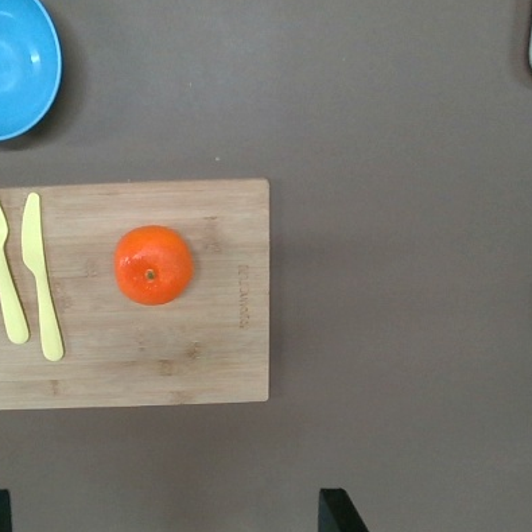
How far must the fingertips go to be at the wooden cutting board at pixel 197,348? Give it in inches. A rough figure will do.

Distance is 15 in.

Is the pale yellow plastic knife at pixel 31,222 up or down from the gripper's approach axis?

Move up.

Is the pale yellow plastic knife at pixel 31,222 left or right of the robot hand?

Left, I think.

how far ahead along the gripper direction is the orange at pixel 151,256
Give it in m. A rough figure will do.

0.31 m.

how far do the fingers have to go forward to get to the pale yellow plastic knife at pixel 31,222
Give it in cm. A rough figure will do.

Around 36 cm forward.

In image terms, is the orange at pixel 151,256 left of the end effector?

yes

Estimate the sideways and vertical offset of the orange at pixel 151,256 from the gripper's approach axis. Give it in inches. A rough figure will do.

Go 1 in left and 3 in up.

